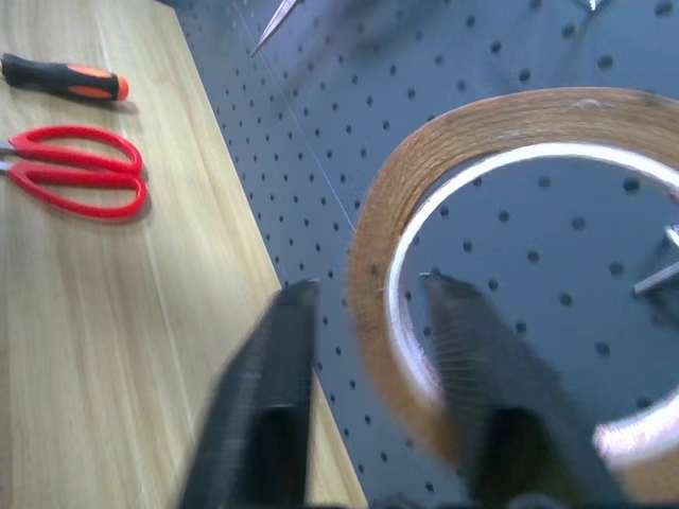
Measured point to point, the black-and-orange screwdriver at (64, 76) and the red-handled scissors at (74, 170) are 8.9 cm apart.
The vector from the spot at (538, 49) to the spot at (495, 86) has a length of 2.6 cm.
Measured from the camera, the black-and-orange screwdriver at (64, 76) is 31.6 cm away.
The distance between the lens and the spot at (344, 45) is 30.6 cm.
Relative to the camera, the red-handled scissors at (74, 170) sit at a depth of 28.4 cm.
The photo places the spot at (222, 37) at a depth of 43.6 cm.
Measured from the camera, the farther of the spot at (367, 431) and the spot at (538, 49) is the spot at (367, 431).
From the viewpoint of this photo, the spot at (152, 282) is 27.4 cm away.
